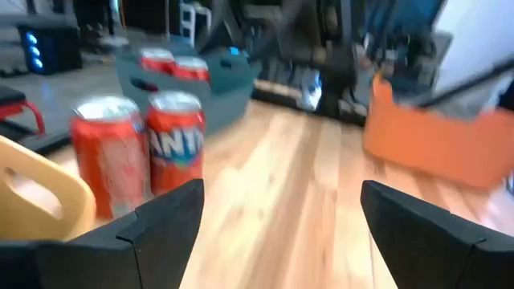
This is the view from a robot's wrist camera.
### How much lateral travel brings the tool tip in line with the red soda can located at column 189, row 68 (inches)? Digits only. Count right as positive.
-5.0

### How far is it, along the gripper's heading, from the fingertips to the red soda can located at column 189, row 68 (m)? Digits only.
0.351

